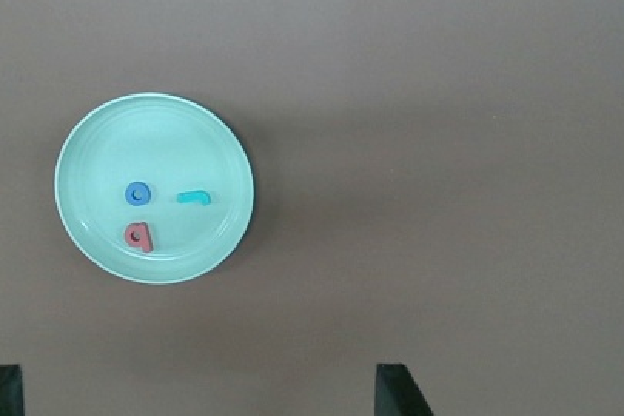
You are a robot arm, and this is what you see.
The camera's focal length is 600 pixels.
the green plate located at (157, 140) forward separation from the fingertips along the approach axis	17 in
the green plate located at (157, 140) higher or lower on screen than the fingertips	higher
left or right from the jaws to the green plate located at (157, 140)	left
